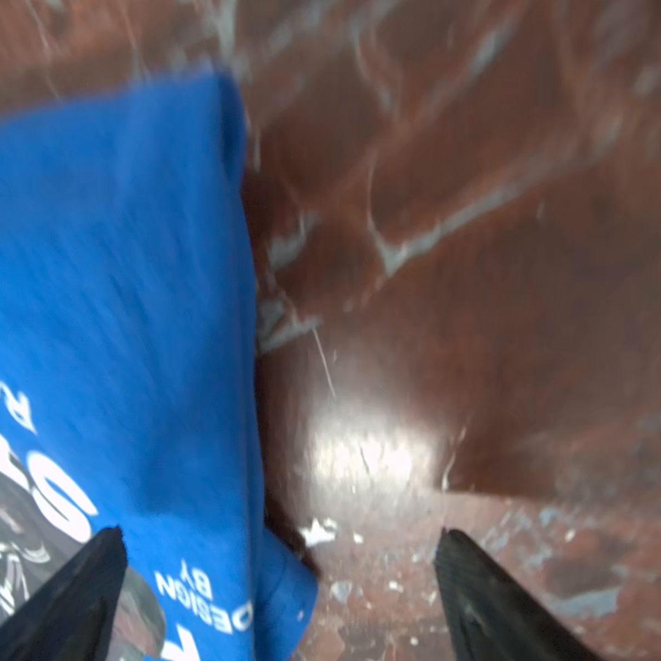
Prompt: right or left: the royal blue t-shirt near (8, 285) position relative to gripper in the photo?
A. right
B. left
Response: B

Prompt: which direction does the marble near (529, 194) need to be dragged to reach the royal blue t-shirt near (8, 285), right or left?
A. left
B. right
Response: A

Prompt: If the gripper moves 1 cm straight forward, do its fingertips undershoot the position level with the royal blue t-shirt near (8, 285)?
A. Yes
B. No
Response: A

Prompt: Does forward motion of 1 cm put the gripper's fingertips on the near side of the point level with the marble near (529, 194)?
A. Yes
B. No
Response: A

